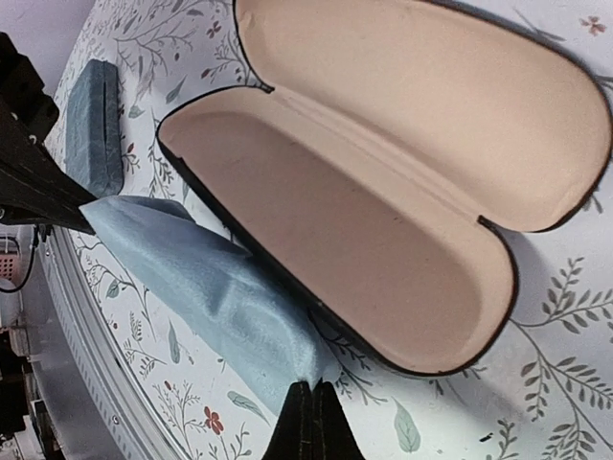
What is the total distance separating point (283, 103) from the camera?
0.478 ft

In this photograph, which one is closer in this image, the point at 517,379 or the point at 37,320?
the point at 517,379

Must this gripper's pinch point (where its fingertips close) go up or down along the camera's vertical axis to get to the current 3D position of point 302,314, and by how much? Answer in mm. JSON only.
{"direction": "up", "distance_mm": 26}

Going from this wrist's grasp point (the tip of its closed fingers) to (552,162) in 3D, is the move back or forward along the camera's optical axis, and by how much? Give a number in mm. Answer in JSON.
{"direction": "back", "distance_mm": 20}

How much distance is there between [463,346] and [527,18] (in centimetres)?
12.8

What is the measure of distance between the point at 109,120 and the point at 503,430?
346mm

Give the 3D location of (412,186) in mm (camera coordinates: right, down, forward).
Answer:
(38, -15, 115)

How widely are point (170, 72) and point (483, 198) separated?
0.763 feet

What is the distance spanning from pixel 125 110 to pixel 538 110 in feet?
0.996

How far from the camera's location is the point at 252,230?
3.98 inches

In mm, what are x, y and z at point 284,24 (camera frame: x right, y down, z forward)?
(-10, -90, 125)

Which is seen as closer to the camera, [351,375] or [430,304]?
[430,304]

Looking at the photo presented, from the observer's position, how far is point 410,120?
0.107 m

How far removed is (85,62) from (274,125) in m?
0.424

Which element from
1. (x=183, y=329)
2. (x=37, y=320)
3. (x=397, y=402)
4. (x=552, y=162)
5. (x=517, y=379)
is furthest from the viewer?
(x=37, y=320)

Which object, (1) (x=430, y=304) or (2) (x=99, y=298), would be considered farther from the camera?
(2) (x=99, y=298)

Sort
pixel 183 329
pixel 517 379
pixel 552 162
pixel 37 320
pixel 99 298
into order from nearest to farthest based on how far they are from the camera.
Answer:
pixel 552 162 < pixel 517 379 < pixel 183 329 < pixel 99 298 < pixel 37 320

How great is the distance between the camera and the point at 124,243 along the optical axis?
3.79 inches

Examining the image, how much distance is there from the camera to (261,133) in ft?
0.462

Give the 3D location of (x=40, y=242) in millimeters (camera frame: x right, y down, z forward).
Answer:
(-448, 25, 420)

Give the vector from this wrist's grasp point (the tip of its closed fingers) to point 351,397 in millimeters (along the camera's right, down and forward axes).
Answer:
(18, 22, 37)

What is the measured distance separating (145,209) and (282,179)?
0.168ft

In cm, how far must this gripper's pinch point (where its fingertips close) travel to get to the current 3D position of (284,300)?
3.2

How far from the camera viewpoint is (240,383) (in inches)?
6.48

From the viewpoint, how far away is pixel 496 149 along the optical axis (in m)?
0.087

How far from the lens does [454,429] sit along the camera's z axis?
0.345 ft

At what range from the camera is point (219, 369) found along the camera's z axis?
17.4 cm
